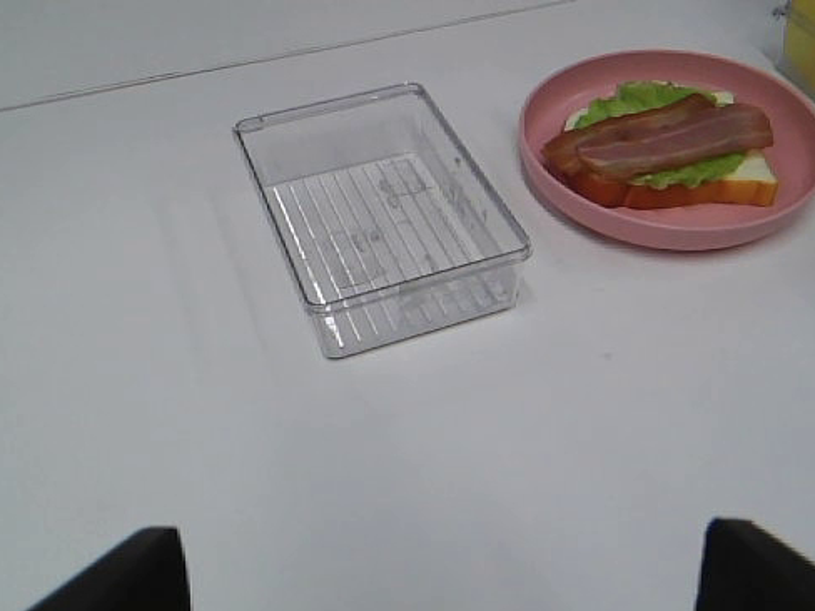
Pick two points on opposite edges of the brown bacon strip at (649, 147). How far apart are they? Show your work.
Real span ≈ 13.4 cm
Endpoints: (584, 163), (769, 120)
Span in pixels = √((769 − 584)² + (163 − 120)²) = 190 px
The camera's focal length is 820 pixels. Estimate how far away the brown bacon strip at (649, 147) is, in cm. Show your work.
Depth = focal length × real span / span in pixels = 820 × 13.4 / 190 = 57.8 cm
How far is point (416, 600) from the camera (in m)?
0.377
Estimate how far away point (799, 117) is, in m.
0.579
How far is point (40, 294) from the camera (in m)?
0.509
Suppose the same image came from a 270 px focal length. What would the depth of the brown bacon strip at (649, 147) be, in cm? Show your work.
Depth = focal length × real span / span in pixels = 270 × 13.4 / 190 = 19.0 cm
